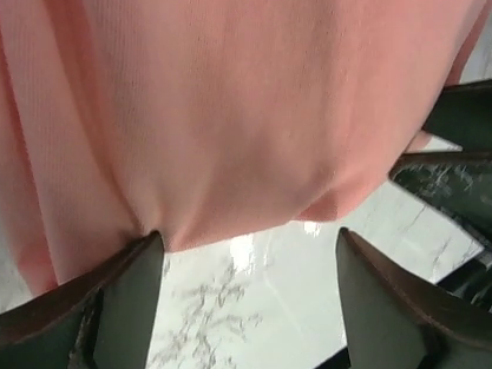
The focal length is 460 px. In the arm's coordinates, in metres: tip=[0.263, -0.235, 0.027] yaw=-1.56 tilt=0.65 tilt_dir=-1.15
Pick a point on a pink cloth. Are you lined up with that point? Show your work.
Pink cloth: at (203, 71)
Where the gripper would land, going straight down: (227, 224)
Gap right in the picture ≈ -0.004 m
Gap up in the picture ≈ 0.056 m
Picture right, in the arm's axes = (cos(yaw), sin(yaw)) = (cos(-1.56), sin(-1.56)) = (0.011, -1.000)
Picture up, in the arm's axes = (-sin(yaw), cos(yaw)) = (1.000, 0.011)
Move = gap right * picture right + gap up * picture up = -0.004 * (0.011, -1.000) + 0.056 * (1.000, 0.011) = (0.056, 0.005) m
New position = tip + move = (0.263, -0.235) + (0.056, 0.005) = (0.319, -0.230) m
Length of the move = sqrt(0.056^2 + 0.005^2) = 0.056 m
Lined up (within 0.02 m)? 0.056 >= 0.02, so no
